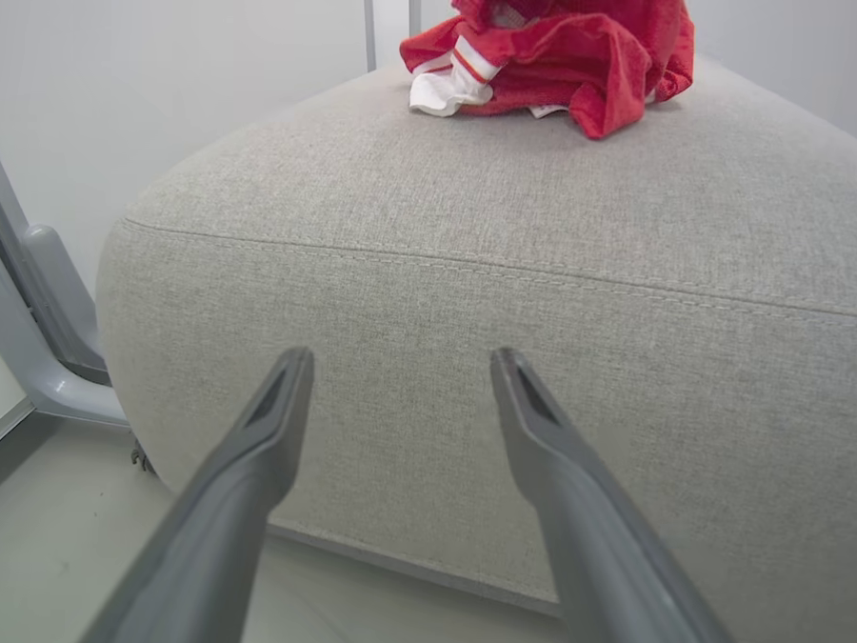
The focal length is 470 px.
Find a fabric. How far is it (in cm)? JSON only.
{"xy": [591, 55], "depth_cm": 26.3}
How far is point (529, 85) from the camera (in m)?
0.294
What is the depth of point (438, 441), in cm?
24.1
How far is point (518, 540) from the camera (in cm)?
26.6
